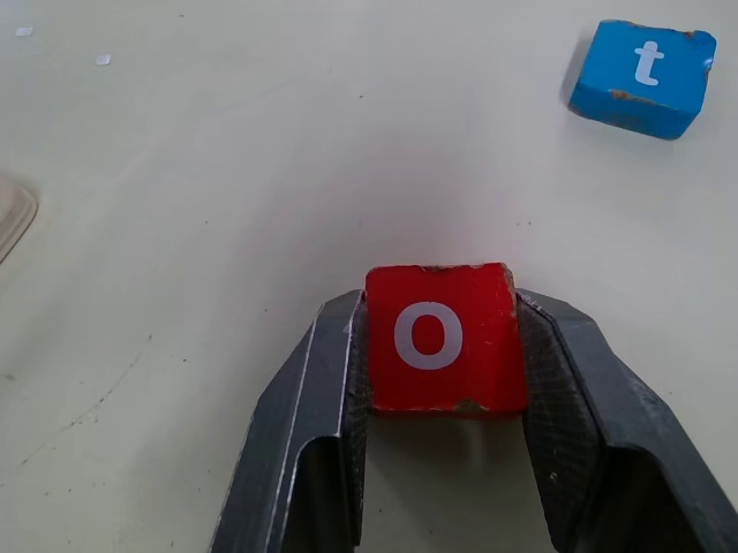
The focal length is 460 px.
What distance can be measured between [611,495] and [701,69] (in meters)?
0.125

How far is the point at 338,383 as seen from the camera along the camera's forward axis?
0.067 meters

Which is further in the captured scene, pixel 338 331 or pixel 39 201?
pixel 39 201

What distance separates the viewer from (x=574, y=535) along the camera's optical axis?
65 mm

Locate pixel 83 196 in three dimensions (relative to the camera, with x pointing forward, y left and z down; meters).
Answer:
(0.127, 0.079, -0.022)

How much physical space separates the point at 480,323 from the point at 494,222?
3.7cm

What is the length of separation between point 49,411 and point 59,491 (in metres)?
0.017

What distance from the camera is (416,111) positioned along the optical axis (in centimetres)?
13.6

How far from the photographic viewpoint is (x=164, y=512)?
0.089 m

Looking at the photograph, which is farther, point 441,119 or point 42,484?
point 441,119

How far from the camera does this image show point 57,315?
10.9cm

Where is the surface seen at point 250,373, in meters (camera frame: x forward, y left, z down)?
(0.103, 0.025, 0.022)

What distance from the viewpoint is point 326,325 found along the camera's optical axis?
0.080 m

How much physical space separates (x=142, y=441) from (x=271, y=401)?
0.165 ft

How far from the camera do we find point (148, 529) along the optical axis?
0.288 feet

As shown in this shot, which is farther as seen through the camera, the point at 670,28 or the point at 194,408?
the point at 670,28

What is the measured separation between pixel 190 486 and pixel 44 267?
0.068m

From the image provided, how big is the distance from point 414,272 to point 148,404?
6.6 cm

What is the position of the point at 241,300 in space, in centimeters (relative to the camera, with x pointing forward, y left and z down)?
(11.2, 3.0, 0.6)

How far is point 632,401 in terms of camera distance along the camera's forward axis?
0.202 ft

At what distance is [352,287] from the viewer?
0.113m
